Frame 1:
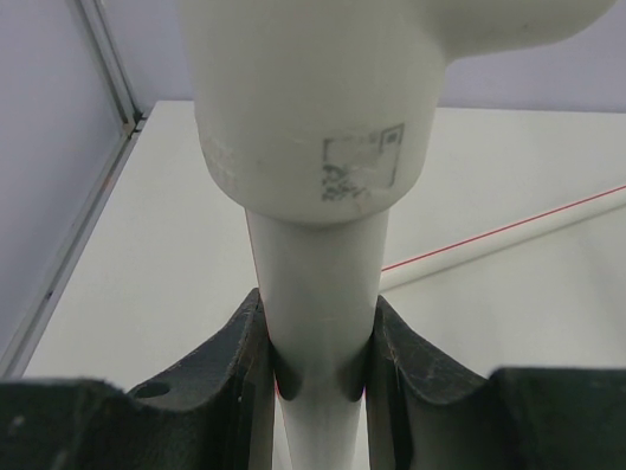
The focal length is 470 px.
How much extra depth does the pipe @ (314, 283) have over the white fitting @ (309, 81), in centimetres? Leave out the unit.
3
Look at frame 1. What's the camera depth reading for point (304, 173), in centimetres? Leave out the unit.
7
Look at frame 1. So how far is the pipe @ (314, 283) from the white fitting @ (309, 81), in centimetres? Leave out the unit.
4
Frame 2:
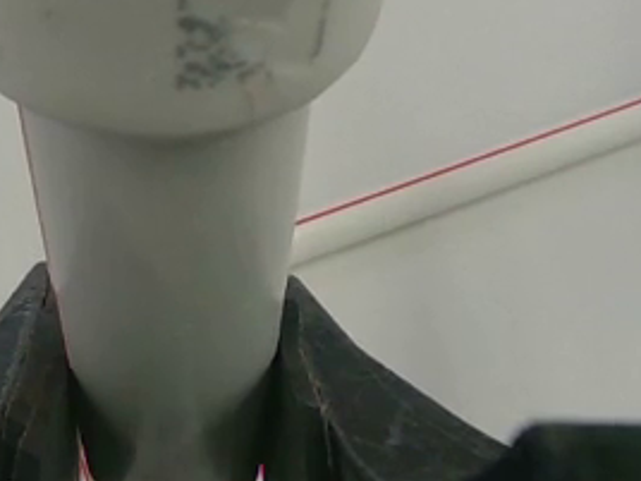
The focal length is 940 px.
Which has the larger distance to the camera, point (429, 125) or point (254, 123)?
point (429, 125)
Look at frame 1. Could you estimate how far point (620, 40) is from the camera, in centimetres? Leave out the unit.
58
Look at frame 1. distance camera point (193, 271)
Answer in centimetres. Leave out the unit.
49
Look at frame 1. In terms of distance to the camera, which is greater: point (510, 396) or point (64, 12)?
point (64, 12)
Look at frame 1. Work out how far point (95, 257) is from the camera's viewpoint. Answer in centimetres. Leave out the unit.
51
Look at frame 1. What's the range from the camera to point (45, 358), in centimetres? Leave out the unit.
43
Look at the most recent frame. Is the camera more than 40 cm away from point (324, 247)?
yes
